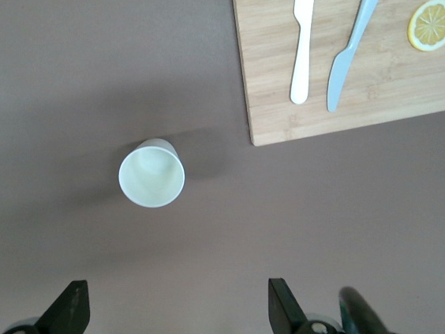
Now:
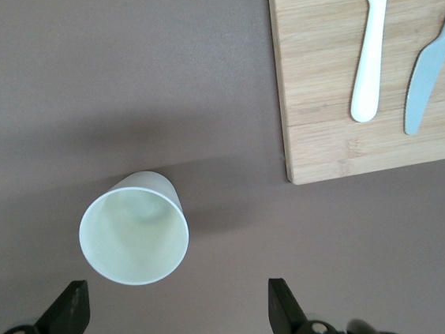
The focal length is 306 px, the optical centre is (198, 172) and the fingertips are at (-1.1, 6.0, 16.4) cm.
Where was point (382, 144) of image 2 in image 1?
[313, 118]
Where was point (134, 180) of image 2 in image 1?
[149, 143]
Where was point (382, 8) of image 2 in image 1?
[308, 28]
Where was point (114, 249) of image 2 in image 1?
[138, 188]
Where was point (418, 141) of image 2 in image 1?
[337, 116]
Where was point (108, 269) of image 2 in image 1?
[136, 198]
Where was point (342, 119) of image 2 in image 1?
[285, 102]
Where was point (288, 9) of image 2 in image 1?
[247, 30]
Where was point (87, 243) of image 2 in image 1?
[124, 185]
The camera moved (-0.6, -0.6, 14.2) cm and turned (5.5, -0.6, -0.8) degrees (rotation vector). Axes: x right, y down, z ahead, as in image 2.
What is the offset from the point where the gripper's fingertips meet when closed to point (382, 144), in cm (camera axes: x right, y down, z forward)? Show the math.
Same point in image 1: (313, 118)
Lens distortion: small
Without the rotation = (313, 118) rotated by (-5.5, 0.6, 0.8) degrees = (316, 149)
Shift in x = 316 - 382 = -66 px
Pixels from centre = 316 - 198 = 118 px
Depth = (focal length * move right - pixels from centre * move ahead) / shift = (306 * (-0.6) - 118 * 14.2) / (-66) = (-183.6 - 1675.6) / (-66) = -1859.2 / (-66) = 28.2 cm
Right of the camera = (x - centre x) * depth / focal length = (382 - 198) * 28.2 / 306 = 17.0 cm
Down from the camera = (y - centre y) * depth / focal length = (144 - 172) * 28.2 / 306 = -2.6 cm
From the fingertips = (right, down, depth) - fingertips = (17.0, -2.6, 28.2) - (-1.1, 6.0, 16.4) = (18.1, -8.6, 11.8) cm
If I closed now, would that point be between the fingertips? no
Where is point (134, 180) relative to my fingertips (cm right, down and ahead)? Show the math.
Same point in image 1: (149, 143)
Lens distortion: small
Without the rotation = (149, 143) rotated by (-5.5, 0.6, 0.8) degrees = (153, 172)
Shift in x = 153 - 134 = 19 px
Pixels from centre = 153 - 198 = -45 px
Depth = (focal length * move right - pixels from centre * move ahead) / shift = (306 * (-0.6) - (-45) * 14.2) / 19 = (-183.6 - (-639)) / 19 = 455.4 / 19 = 24.0 cm
Right of the camera = (x - centre x) * depth / focal length = (134 - 198) * 24.0 / 306 = -5.0 cm
Down from the camera = (y - centre y) * depth / focal length = (180 - 172) * 24.0 / 306 = 0.6 cm
From the fingertips = (right, down, depth) - fingertips = (-5.0, 0.6, 24.0) - (-1.1, 6.0, 16.4) = (-3.9, -5.4, 7.6) cm
If I closed now, would that point be between the fingertips? no
